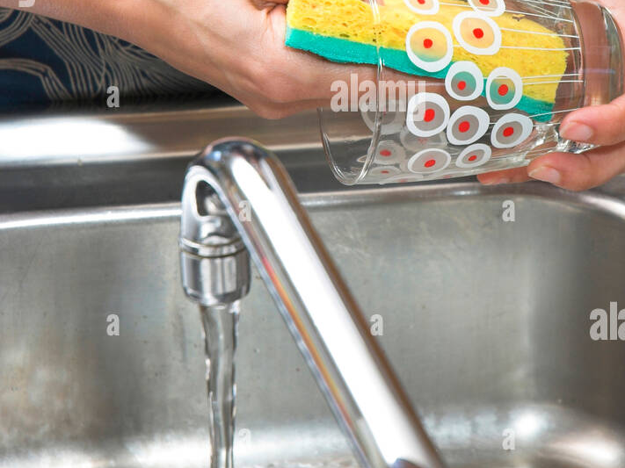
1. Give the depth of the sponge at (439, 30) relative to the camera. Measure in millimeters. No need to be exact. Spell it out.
seven hundred thirty-seven millimetres
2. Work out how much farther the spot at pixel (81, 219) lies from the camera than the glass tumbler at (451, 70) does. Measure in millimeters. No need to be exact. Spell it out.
one hundred seventy millimetres
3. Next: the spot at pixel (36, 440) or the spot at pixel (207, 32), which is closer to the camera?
the spot at pixel (207, 32)
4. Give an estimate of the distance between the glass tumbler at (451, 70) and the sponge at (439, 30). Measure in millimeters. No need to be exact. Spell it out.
seventeen millimetres
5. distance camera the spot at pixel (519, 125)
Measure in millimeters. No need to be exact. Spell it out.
seven hundred eighty-five millimetres
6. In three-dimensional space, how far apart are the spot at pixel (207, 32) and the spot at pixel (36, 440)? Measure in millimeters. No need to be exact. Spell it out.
two hundred fifty-five millimetres
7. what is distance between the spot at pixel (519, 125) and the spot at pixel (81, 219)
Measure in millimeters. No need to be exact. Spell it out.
two hundred forty-six millimetres
